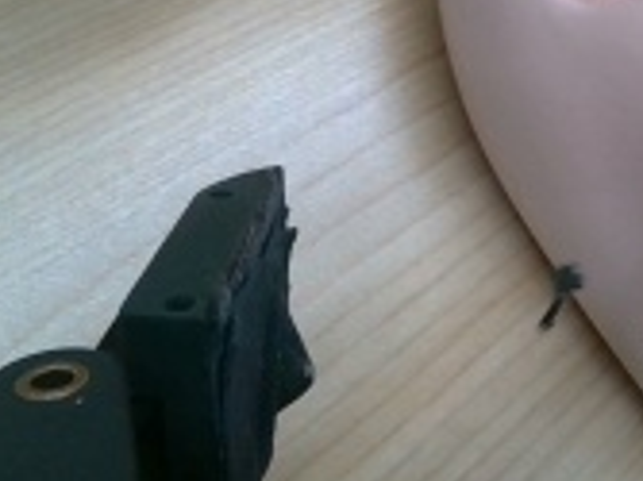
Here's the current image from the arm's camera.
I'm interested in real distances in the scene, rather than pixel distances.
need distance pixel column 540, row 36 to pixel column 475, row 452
As the crow flies, pixel column 540, row 36 to pixel column 475, row 452 is 0.077 m.
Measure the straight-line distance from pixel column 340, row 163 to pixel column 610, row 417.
The segment joining pixel column 340, row 163 and pixel column 610, row 417 has a length of 0.073 m.
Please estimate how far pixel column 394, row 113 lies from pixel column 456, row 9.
Taking depth into account, pixel column 394, row 113 and pixel column 456, row 9 are 0.024 m apart.
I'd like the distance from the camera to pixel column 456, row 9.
Pixel column 456, row 9 is at a depth of 0.157 m.
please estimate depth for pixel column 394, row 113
Pixel column 394, row 113 lies at roughly 0.169 m from the camera.
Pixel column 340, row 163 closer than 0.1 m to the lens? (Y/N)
N.
